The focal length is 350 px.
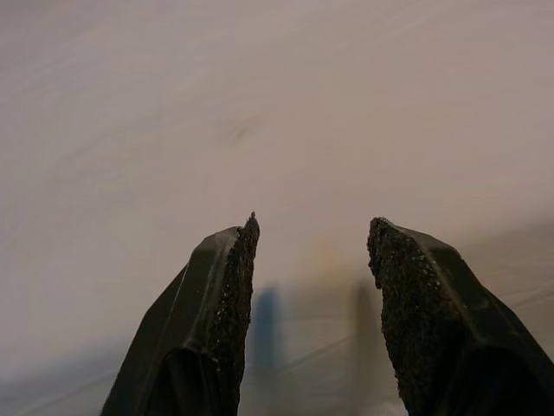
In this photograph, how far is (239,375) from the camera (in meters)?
0.077

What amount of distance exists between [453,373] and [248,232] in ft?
0.188

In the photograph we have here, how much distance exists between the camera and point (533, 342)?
5.9cm

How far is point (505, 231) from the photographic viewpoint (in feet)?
0.475

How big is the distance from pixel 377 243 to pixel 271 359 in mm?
76

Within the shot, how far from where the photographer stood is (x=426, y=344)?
0.069 metres

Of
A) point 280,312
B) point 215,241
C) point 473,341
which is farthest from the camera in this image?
point 280,312

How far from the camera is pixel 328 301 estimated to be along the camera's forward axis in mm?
143

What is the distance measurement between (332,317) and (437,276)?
8.2 cm

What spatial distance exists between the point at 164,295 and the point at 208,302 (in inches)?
0.41

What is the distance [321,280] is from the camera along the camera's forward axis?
5.64 inches

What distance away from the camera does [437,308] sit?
6.6 centimetres

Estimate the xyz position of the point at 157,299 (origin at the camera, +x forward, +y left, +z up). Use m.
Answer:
(0.069, 0.023, -0.018)

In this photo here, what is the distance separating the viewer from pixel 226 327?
0.225 ft

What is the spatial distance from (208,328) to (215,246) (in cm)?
2.2

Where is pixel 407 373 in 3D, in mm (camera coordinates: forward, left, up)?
(76, -28, -37)

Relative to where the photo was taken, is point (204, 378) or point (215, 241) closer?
point (204, 378)

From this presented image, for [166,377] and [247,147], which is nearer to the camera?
[166,377]

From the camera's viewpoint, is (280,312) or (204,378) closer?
(204,378)

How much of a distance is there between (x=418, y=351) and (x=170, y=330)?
1.93 inches

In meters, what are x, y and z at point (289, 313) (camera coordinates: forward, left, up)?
(0.146, -0.006, -0.045)

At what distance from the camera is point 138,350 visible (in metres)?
0.061

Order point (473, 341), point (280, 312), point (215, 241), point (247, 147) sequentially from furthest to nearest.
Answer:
point (247, 147) > point (280, 312) > point (215, 241) > point (473, 341)
